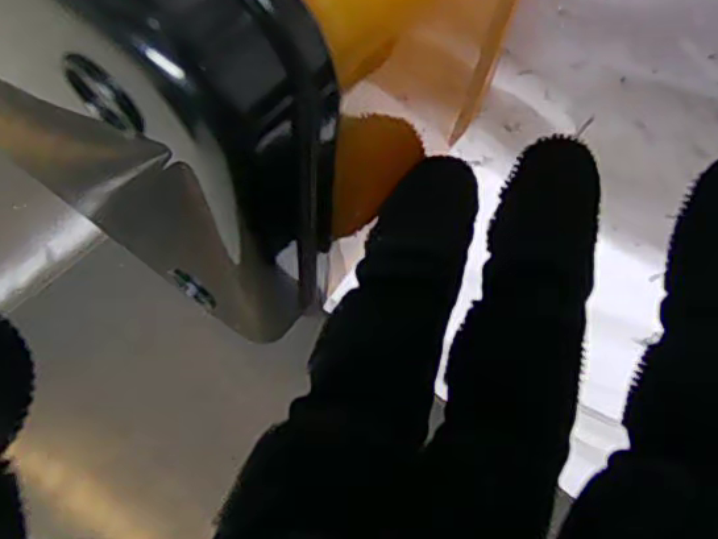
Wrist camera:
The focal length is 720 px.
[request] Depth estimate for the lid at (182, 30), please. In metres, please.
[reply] Roughly 0.081m.
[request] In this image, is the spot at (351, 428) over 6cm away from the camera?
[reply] Yes.
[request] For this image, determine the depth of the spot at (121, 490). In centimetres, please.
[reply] Roughly 38.4cm.
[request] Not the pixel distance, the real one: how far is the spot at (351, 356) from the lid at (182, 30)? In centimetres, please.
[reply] Roughly 5.7cm.
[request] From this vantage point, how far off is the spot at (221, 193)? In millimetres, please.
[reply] Roughly 99mm.
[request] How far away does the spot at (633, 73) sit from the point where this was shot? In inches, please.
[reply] Roughly 5.1in.
